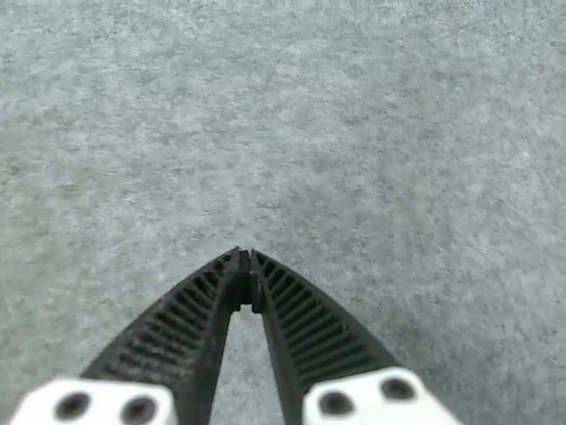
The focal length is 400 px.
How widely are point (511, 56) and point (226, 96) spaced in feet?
0.537

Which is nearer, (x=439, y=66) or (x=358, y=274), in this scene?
(x=358, y=274)

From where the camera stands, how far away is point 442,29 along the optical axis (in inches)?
9.12

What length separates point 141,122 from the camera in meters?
0.202

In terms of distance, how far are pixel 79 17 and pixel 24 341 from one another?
16.6 centimetres

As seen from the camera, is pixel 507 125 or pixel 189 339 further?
pixel 507 125

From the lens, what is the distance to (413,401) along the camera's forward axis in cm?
7.5

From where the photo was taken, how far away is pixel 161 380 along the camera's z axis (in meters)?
0.081

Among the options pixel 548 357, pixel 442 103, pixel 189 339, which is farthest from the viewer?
pixel 442 103

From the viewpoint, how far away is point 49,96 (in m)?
0.204

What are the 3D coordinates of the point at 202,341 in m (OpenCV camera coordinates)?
(-0.018, 0.031, 0.093)

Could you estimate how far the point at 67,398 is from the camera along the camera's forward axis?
0.242 ft

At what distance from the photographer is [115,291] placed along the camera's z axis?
178 millimetres

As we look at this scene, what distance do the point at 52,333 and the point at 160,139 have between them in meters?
0.099

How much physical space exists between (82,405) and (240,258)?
63 mm

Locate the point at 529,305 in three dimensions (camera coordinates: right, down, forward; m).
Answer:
(0.117, 0.046, 0.188)

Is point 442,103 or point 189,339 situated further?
point 442,103

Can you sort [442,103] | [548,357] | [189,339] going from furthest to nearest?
1. [442,103]
2. [548,357]
3. [189,339]

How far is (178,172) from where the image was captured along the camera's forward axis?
19.5 centimetres

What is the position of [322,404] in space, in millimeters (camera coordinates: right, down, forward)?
(8, 37, 75)

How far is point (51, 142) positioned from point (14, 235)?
48 mm

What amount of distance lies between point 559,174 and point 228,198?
0.561 ft

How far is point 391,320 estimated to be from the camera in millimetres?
181
